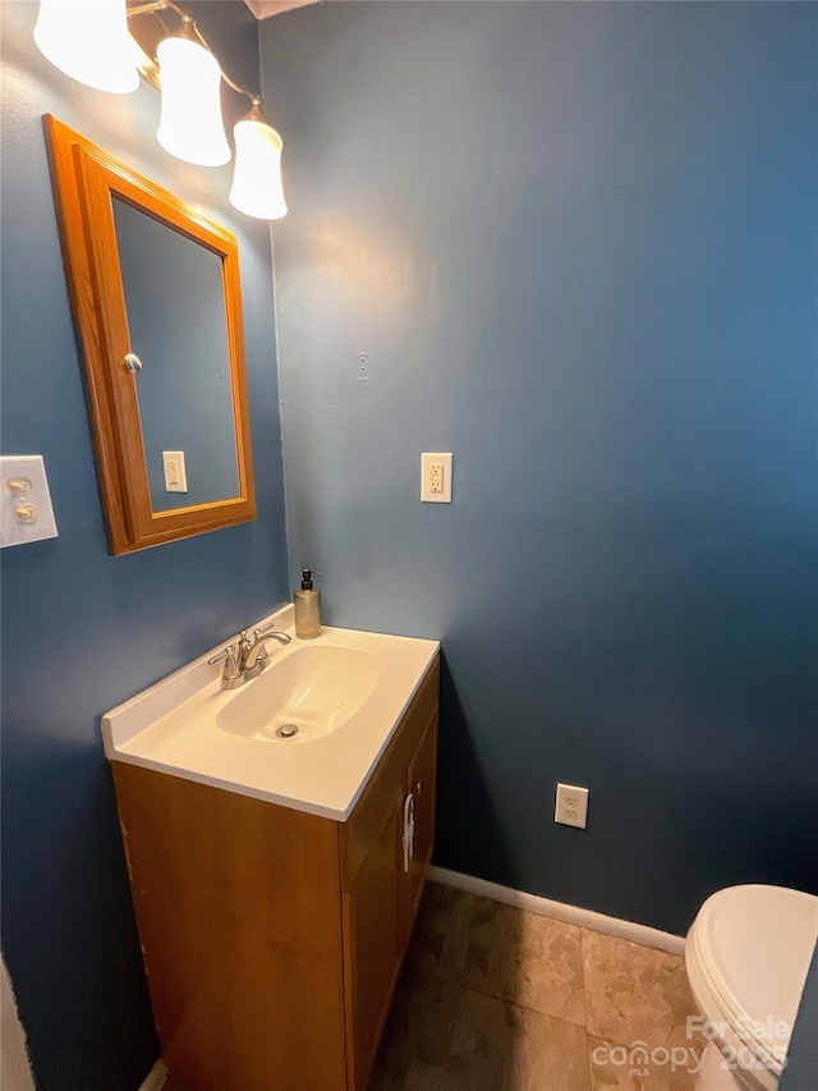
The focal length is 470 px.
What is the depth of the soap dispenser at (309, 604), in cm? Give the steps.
Endpoints: (306, 568), (308, 639)
Physical size ≈ 20.1 cm
Size in pixels = √((308 − 306)² + (639 − 568)²) = 71 px
Distance from the camera = focal length × physical size / size in pixels = 470 × 20.1 / 71 = 133.1 cm
